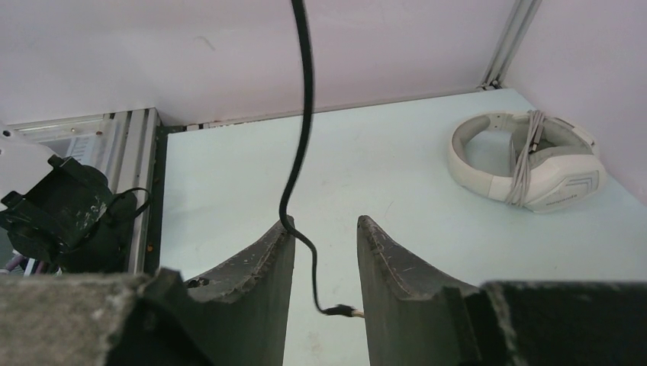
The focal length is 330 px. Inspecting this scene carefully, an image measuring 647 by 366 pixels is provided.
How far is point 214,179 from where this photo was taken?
50.3 centimetres

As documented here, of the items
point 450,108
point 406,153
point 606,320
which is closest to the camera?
point 606,320

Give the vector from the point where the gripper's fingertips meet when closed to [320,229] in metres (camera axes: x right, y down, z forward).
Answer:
(-0.008, 0.045, 0.299)

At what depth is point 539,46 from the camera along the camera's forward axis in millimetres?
637

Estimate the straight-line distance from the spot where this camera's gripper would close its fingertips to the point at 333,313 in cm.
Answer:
25.1

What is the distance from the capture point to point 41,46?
492mm

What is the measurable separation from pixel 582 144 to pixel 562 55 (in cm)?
24.1

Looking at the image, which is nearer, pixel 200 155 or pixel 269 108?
pixel 200 155

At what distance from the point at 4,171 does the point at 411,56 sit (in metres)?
0.643

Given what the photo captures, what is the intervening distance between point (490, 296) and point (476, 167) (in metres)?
0.553

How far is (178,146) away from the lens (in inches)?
21.57

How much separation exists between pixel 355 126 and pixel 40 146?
17.37 inches

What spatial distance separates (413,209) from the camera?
47.7 centimetres

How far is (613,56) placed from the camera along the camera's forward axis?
51.1 cm

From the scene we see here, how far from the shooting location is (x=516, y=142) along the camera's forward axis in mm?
511

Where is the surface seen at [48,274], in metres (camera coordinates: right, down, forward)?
(-0.337, 0.110, 0.394)

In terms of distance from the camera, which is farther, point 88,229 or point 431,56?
point 431,56

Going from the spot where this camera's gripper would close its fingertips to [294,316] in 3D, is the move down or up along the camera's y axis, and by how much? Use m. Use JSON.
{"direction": "down", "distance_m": 0.132}

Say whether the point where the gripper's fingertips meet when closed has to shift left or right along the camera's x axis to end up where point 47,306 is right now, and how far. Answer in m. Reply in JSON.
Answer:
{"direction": "left", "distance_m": 0.028}

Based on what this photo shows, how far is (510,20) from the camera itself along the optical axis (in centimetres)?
65.6

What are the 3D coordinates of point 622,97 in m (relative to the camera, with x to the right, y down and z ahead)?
(0.464, -0.135, 0.508)

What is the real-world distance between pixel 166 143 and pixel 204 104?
0.118 metres

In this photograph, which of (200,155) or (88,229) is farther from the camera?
(200,155)

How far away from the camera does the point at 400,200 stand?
48.7 cm

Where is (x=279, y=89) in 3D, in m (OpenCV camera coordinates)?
(-0.092, -0.186, 0.649)

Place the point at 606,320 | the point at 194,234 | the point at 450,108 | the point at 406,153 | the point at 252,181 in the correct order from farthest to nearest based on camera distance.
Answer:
1. the point at 450,108
2. the point at 406,153
3. the point at 252,181
4. the point at 194,234
5. the point at 606,320

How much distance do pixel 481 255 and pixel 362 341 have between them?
0.197 metres
